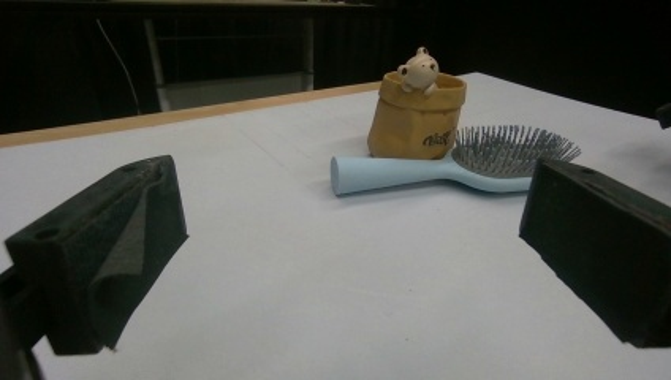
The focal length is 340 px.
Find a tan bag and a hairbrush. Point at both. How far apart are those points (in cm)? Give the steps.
Tan bag: pixel (413, 130), depth ≈ 29.5 cm
Hairbrush: pixel (489, 160), depth ≈ 29.4 cm
Gap across the image ≈ 7.0 cm
Depth gap = 29.5 - 29.4 = 0.1 cm
Straight-line distance = √(gap across the image² + depth gap²) = √(7.0² + 0.1²) = 7.0 cm
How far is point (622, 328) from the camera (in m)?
0.068
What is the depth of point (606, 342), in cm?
17.5
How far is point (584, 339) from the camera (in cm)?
17.6
